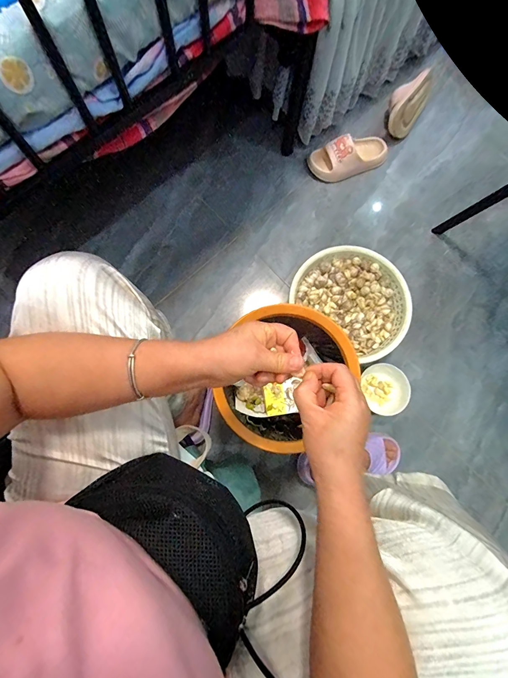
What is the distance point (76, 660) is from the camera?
0.607 feet

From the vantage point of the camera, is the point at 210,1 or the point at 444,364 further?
the point at 444,364

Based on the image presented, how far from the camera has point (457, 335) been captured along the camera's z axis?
0.85 m

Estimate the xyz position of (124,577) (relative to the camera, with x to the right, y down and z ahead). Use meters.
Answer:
(-0.099, 0.182, 0.244)

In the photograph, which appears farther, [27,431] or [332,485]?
[27,431]

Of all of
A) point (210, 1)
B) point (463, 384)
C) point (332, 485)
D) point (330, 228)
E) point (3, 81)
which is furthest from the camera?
point (330, 228)

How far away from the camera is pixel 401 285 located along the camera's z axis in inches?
31.45

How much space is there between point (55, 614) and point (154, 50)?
66.4cm

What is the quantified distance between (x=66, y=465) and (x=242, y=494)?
0.902ft

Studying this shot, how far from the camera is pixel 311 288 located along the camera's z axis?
0.81m

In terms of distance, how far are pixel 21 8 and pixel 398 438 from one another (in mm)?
989

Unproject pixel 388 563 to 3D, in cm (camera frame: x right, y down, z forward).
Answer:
(14.0, 23.4, 33.1)

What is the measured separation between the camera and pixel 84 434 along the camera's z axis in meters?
0.39

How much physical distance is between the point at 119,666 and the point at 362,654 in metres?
0.19

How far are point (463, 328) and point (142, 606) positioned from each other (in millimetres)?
924

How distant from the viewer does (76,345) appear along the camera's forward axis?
0.34 meters

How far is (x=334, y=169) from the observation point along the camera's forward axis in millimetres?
922

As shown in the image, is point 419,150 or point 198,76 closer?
point 198,76

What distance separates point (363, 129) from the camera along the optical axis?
3.302 ft

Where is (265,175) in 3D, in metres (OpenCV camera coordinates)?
(0.036, -0.491, 0.958)

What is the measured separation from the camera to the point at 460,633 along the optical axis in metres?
0.28

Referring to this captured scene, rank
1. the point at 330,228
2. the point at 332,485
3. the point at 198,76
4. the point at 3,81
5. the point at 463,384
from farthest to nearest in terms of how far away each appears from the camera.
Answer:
the point at 330,228 → the point at 463,384 → the point at 198,76 → the point at 3,81 → the point at 332,485

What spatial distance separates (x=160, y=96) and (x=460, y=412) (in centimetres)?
95.0
